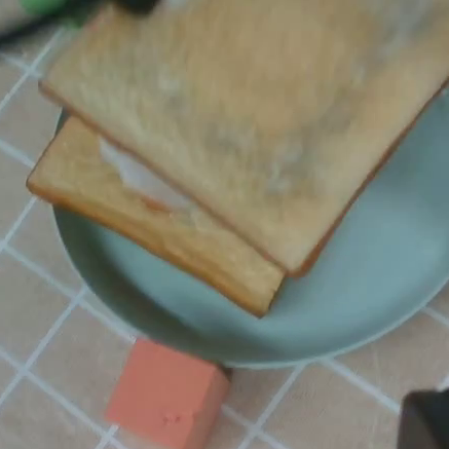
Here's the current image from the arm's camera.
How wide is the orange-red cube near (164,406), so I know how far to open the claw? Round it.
4 centimeters
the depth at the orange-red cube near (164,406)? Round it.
36 centimeters
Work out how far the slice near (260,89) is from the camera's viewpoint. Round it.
31 centimeters
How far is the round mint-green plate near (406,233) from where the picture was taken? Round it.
39 centimeters
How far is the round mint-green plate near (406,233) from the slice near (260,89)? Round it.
12 centimeters
